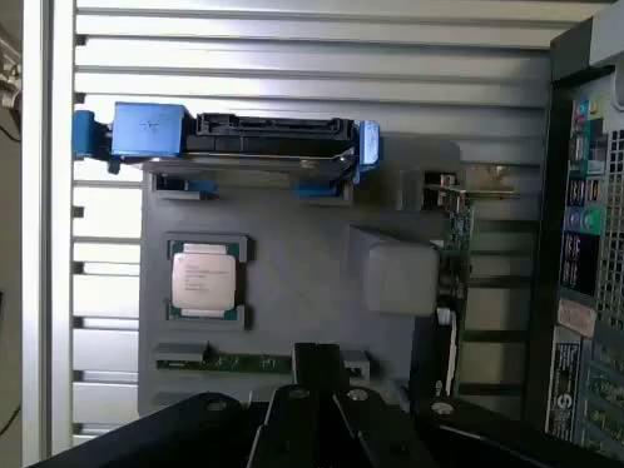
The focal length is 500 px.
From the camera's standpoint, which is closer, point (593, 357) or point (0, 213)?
point (593, 357)

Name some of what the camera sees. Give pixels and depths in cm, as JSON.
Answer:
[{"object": "ram", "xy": [241, 362], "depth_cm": 33.5}, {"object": "grey holder", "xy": [305, 258], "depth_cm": 34.2}, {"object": "processor", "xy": [207, 279], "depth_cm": 32.6}]

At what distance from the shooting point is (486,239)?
0.360m

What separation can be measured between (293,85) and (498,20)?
150 millimetres

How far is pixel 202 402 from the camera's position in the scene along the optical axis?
0.104 metres

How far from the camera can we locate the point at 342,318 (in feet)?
1.134

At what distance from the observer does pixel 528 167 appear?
1.174ft

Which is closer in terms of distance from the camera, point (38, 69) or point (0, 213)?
point (38, 69)

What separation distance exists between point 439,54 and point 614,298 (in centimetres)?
19.1

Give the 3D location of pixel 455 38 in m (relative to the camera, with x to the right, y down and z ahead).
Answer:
(0.100, -0.137, 0.349)

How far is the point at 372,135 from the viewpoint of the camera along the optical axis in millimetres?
180

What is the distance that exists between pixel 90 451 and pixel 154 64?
30.8 cm

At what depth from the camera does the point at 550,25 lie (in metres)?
0.350

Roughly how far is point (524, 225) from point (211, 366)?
241 mm

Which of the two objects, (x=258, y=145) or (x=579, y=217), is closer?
(x=258, y=145)

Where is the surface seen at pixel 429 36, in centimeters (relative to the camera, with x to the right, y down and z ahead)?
(8.2, -13.8, 34.8)

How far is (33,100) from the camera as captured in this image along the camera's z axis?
1.096ft

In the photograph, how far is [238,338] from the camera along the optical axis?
1.128 ft
